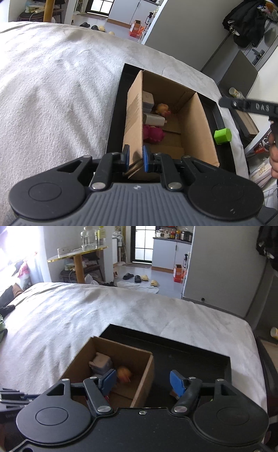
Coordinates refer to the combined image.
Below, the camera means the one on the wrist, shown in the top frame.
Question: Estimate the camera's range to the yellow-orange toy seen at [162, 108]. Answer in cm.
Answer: 30.3 cm

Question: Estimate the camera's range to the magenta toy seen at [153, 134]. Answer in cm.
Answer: 25.5 cm

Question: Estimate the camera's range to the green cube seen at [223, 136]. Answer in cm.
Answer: 36.2 cm

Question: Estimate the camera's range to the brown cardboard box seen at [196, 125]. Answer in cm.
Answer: 26.2 cm

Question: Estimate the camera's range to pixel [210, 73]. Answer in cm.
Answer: 153.3 cm

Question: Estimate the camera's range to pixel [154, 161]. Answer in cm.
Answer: 9.8 cm

